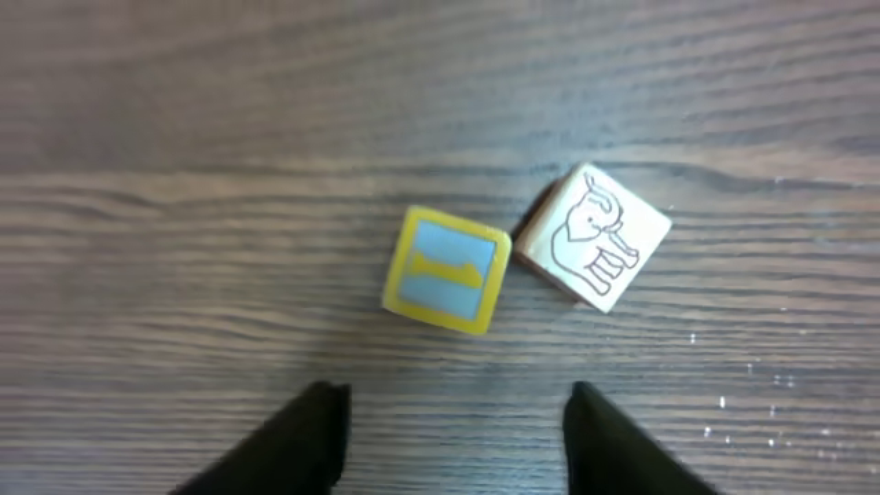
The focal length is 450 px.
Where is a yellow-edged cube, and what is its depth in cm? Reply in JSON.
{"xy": [450, 259], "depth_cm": 12.3}
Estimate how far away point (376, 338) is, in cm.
15.3
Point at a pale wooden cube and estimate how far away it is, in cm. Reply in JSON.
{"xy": [591, 238], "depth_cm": 11.9}
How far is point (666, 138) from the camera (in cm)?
14.8
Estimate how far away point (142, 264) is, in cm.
15.9
